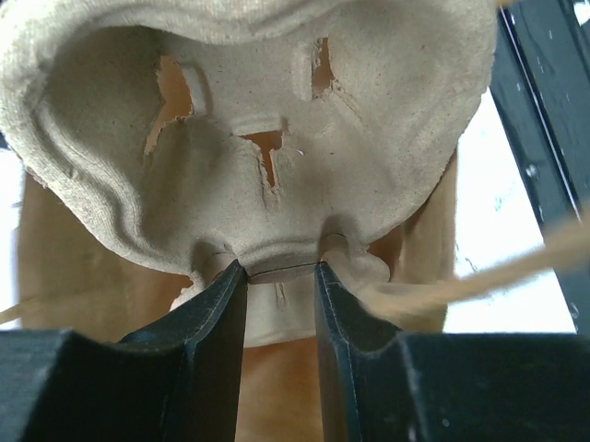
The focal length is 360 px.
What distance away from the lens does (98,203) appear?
9.5 centimetres

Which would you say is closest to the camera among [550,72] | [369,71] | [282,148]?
[369,71]

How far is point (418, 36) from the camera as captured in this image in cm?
8.8

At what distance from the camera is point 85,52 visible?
3.13 inches

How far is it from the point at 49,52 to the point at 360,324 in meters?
0.09

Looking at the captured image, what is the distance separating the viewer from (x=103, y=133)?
9.1cm

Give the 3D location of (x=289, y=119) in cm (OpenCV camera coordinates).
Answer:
(-0.3, -3.5, 12.0)

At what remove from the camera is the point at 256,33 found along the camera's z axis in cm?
7.7

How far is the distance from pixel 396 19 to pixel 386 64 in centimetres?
1.3

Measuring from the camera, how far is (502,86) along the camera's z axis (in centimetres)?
35.2

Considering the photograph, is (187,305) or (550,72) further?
(550,72)

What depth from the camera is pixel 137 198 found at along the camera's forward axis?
10.2cm

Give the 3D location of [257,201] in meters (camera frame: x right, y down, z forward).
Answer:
(-0.014, -0.009, 0.130)

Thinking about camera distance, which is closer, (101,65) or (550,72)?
(101,65)

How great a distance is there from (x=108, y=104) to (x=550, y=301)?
40.1 cm

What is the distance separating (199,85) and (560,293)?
0.38 m

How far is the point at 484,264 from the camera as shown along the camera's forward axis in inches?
14.31

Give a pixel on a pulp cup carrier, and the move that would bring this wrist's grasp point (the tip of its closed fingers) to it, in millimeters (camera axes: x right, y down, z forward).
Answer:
[277, 129], offset (-1, -51, -26)
